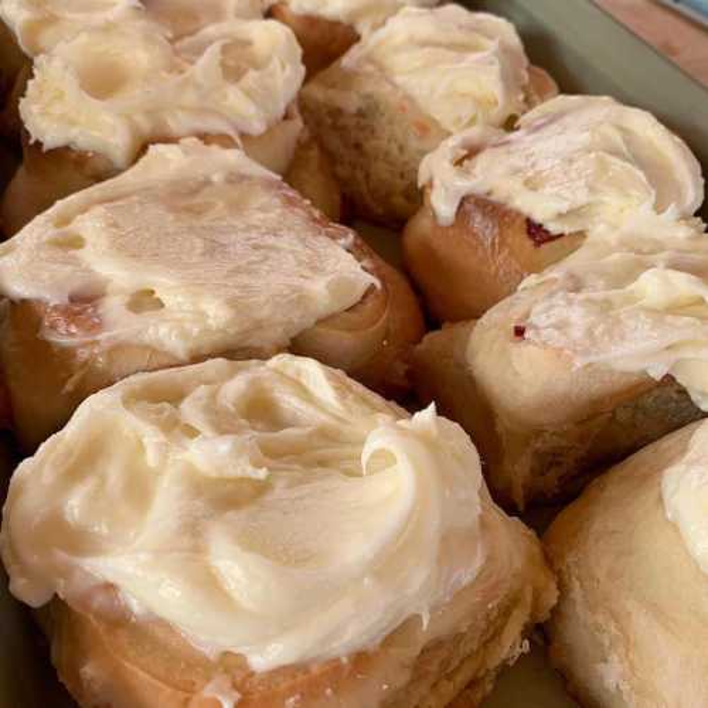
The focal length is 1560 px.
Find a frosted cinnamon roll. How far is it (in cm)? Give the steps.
Location: (540, 196)
Endpoints: (407, 258), (673, 133)
Size in the image = sqrt((673 - 407)^2 + (258 - 133)^2) = 294 px
True size: about 7.8 cm
Distance from the camera = focal length * true size / size in the image = 1560 * 7.8 / 294 = 41.4 cm
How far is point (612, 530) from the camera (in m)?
0.350
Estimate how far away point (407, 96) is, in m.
0.450
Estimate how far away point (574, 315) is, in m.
0.365
